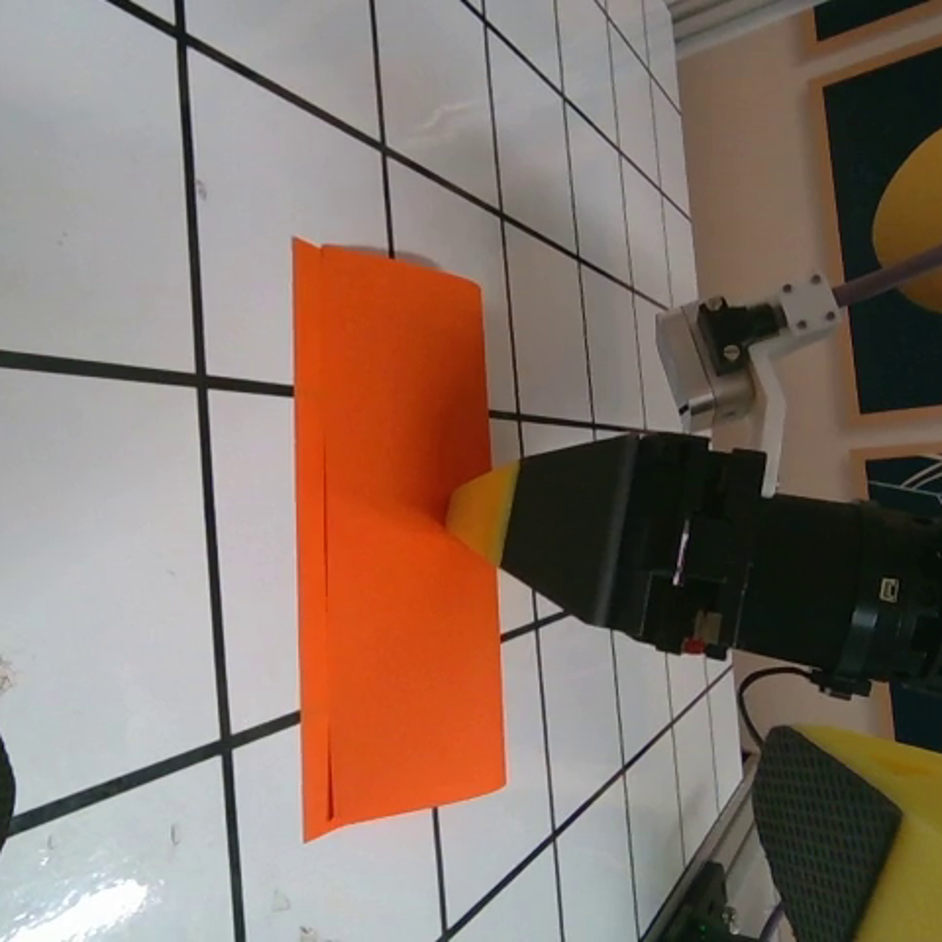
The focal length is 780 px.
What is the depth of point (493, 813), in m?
0.323
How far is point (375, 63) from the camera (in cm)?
30.2
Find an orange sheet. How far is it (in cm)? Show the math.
Pixel: (399, 603)
Endpoints: (392, 261), (404, 811)
Apparent span = √((404 - 392)² + (811 - 261)²) = 550 px
Actual span ≈ 20.1 cm
Distance from the camera = focal length · actual span / apparent span = 780 · 20.1 / 550 = 28.5 cm
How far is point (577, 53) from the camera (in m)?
0.492
